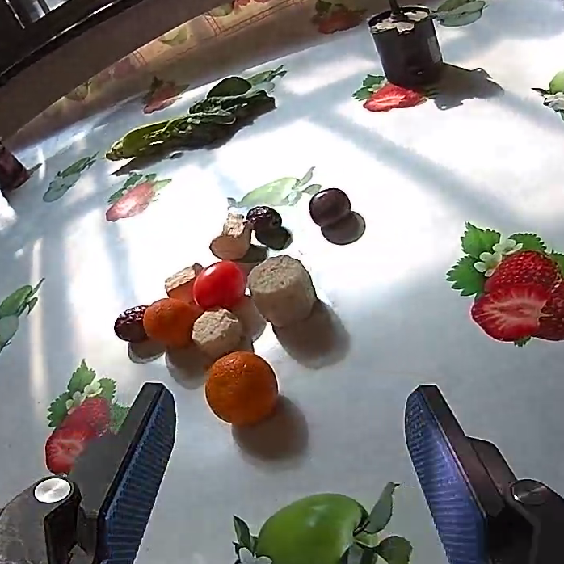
> How broad is the tangerine near (238,382)? Answer in a sentence.
I'd estimate 1.4 inches.
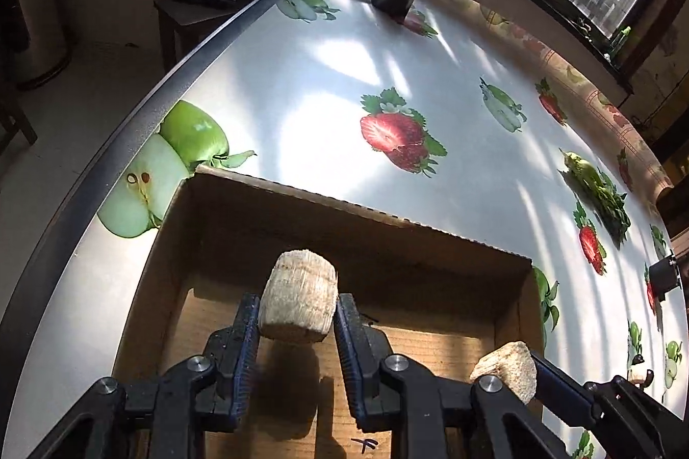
> How broad is the beige chunk near (297,304)? Answer in a sentence.
I'd estimate 1.0 inches.
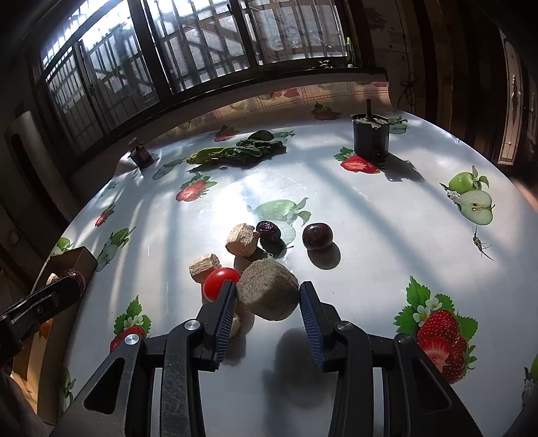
> How broad is the tan chunk near (241,241)? Answer in a sentence.
I'd estimate 1.0 inches.
